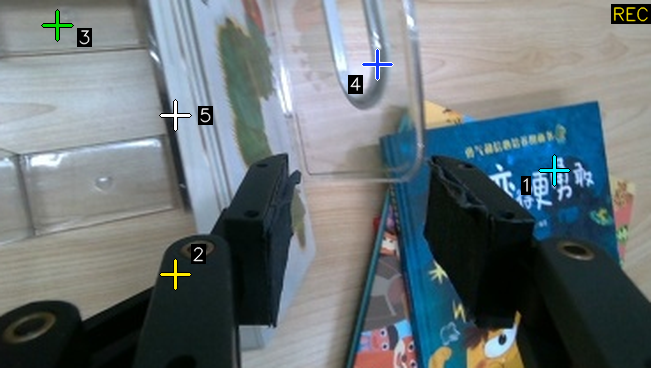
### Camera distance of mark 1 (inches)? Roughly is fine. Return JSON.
{"answer_in": 12}

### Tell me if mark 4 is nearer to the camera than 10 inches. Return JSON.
{"answer": true}

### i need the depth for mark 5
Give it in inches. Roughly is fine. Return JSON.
{"answer_in": 5}

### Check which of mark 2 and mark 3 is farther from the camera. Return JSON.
{"answer": "mark 3"}

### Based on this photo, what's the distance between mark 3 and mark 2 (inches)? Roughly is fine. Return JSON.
{"answer_in": 9}

